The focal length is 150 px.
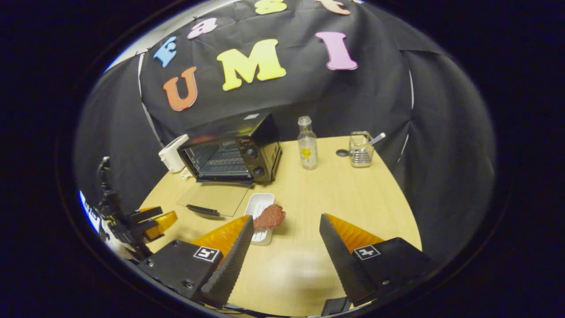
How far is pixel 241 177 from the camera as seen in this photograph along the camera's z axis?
47.1 cm

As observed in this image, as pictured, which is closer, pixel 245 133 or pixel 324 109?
pixel 245 133

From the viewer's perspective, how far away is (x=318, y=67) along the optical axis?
0.519 m

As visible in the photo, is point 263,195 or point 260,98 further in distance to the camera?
point 260,98

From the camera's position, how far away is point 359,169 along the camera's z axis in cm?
42.6

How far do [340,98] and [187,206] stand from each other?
0.830 metres

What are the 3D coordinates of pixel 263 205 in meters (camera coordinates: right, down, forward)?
(-0.053, 0.131, 0.373)

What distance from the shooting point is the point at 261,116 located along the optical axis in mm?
484

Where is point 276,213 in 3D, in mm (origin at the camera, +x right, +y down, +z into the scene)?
(-13, 112, 265)

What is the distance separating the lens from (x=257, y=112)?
0.713 metres

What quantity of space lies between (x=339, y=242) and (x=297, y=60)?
768 millimetres

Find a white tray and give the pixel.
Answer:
(259, 210)

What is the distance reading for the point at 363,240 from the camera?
82 millimetres

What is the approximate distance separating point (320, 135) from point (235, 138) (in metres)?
0.508

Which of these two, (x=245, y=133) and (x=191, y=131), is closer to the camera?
(x=245, y=133)

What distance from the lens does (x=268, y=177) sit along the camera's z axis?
0.438m

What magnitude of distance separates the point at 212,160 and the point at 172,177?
1.213 ft

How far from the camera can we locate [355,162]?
1.393 ft
